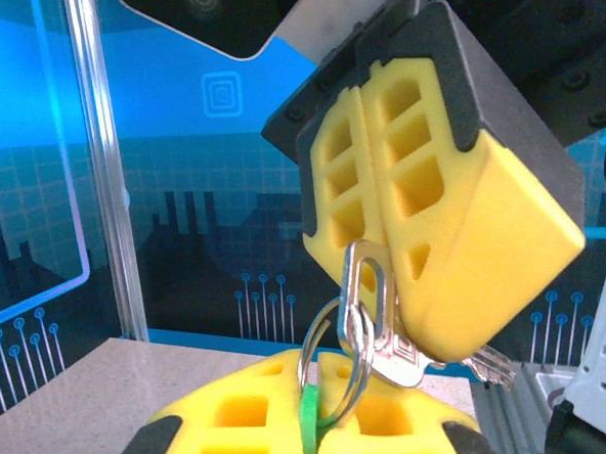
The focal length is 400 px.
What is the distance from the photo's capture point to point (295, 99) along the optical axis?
12.8 centimetres

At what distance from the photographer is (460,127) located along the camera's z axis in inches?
2.75

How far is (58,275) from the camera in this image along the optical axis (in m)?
0.710

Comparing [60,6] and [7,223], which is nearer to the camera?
[7,223]

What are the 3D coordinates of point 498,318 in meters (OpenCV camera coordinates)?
(0.035, 0.016, 0.070)

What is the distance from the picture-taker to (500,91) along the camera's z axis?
0.080m

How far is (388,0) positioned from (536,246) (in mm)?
78

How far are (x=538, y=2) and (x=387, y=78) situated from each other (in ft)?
0.145

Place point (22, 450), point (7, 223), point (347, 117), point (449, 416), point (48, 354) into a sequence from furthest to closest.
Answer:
point (48, 354) → point (7, 223) → point (22, 450) → point (347, 117) → point (449, 416)

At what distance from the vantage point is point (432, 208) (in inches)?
2.81

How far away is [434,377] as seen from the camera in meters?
0.649

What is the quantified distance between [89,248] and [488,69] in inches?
32.77

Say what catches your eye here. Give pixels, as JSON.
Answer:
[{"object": "shiny metal keyring", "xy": [305, 349]}]

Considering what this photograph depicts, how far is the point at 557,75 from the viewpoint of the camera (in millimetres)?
105

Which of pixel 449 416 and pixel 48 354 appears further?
pixel 48 354

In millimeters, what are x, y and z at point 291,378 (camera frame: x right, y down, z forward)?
(-2, 30, 78)

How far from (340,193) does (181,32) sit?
0.061 m

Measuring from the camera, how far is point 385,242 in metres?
0.079
